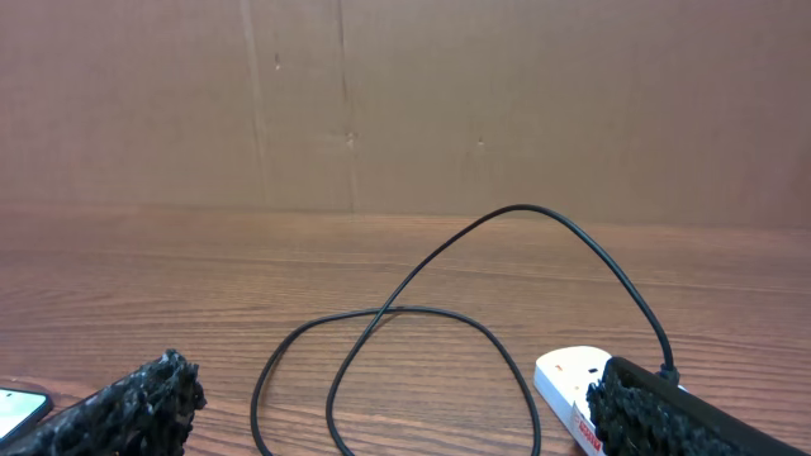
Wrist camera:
### Is the gap between the fingertips and the phone located at column 27, row 405 smaller than 0.78 m?
Yes.

